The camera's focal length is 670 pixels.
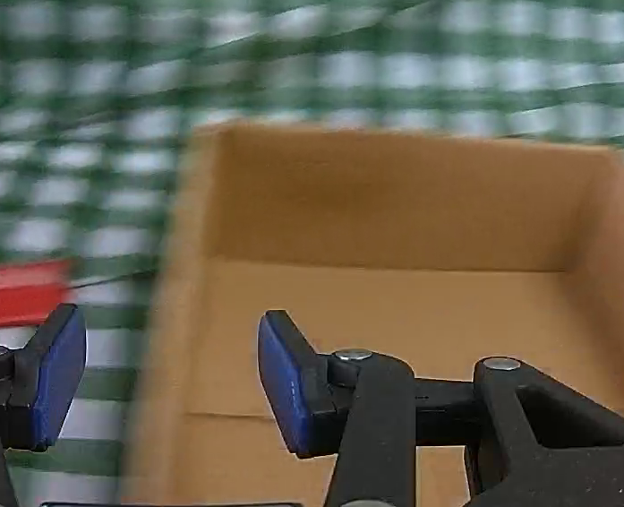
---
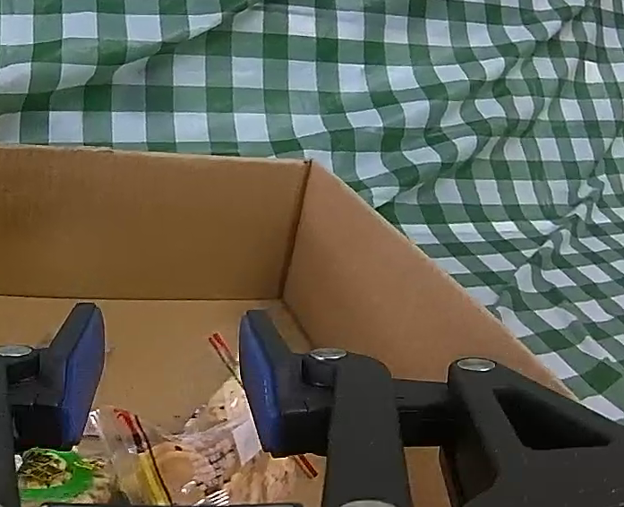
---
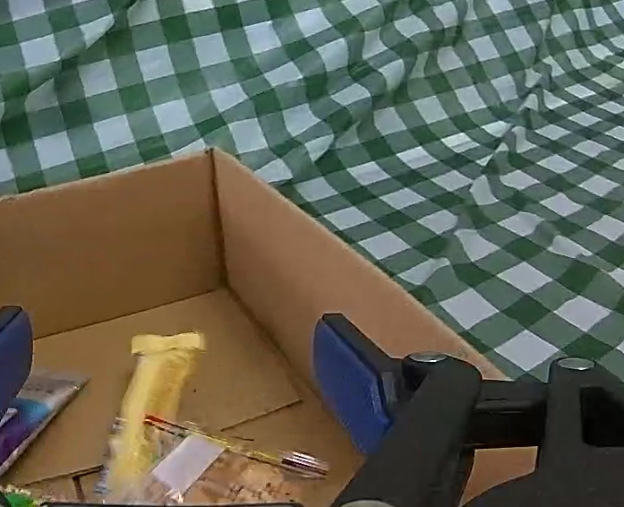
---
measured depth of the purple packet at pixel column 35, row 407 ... 0.340 metres
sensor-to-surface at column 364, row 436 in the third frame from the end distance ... 0.078 metres
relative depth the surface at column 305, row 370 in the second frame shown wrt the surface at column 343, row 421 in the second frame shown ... 0.020 metres
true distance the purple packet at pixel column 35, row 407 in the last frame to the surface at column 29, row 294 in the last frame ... 0.091 metres
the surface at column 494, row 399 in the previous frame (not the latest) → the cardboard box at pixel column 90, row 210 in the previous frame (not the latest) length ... 0.346 metres
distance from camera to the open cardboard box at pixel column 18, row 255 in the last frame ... 0.385 metres
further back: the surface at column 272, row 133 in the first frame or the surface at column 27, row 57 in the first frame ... The surface at column 27, row 57 in the first frame
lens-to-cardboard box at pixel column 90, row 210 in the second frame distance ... 0.392 metres
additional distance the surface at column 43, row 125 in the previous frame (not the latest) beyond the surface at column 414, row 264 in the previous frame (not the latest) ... 0.260 metres
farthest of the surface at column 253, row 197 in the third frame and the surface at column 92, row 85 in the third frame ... The surface at column 92, row 85 in the third frame
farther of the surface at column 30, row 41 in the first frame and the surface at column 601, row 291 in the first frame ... The surface at column 30, row 41 in the first frame
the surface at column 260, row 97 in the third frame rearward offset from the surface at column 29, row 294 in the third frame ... 0.259 metres
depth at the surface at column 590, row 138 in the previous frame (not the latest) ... 0.867 metres
